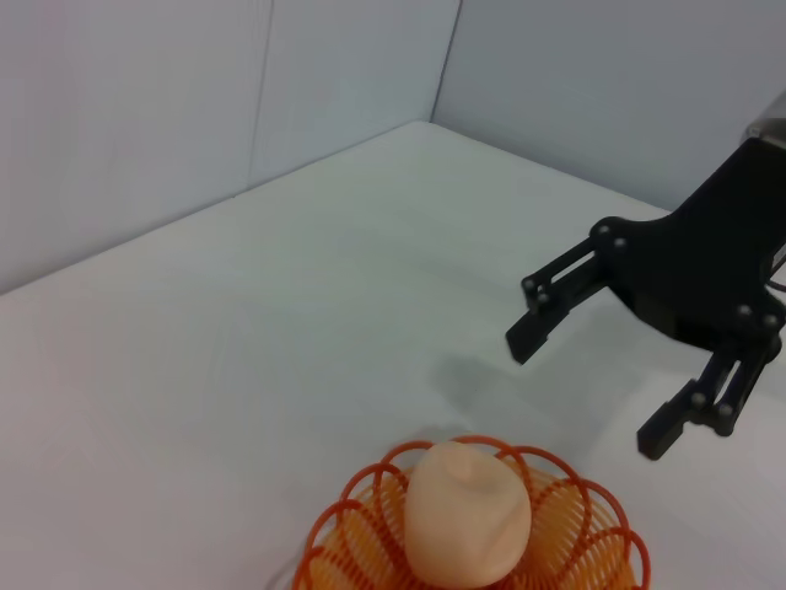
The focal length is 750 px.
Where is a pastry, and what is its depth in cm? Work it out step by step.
Pixel: (468, 519)
Opposite edges: (403, 515), (531, 515)
Size in pixels = 531 - 403 = 128 px
Physical size ≈ 5.7 cm
Depth = focal length * physical size / size in pixels = 750 * 5.7 / 128 = 33.4 cm
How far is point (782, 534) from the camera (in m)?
0.44
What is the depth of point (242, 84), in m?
0.59
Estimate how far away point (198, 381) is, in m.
0.43
